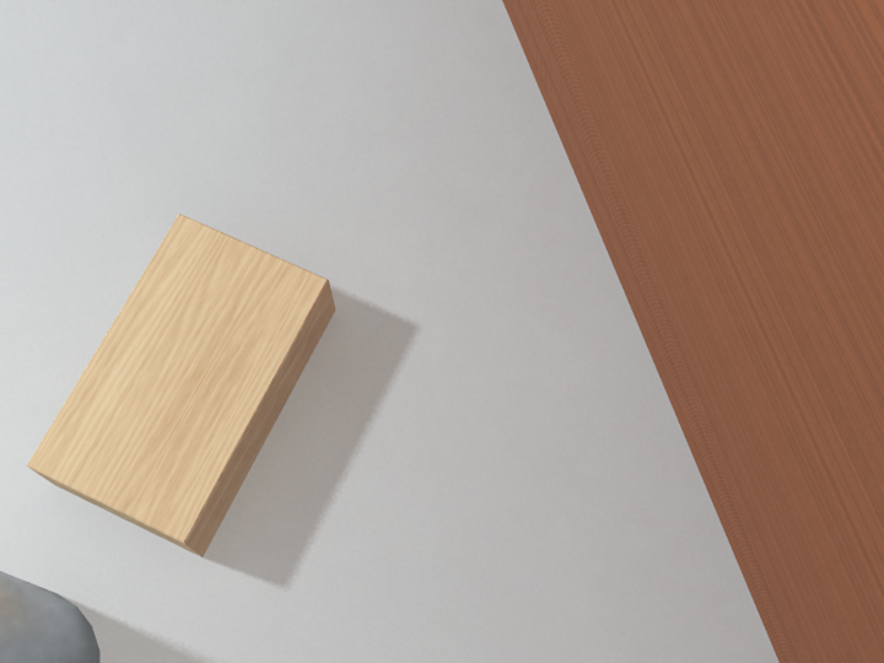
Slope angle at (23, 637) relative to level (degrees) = 90
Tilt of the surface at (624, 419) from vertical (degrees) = 90
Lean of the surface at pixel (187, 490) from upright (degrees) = 90
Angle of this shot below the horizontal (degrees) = 70
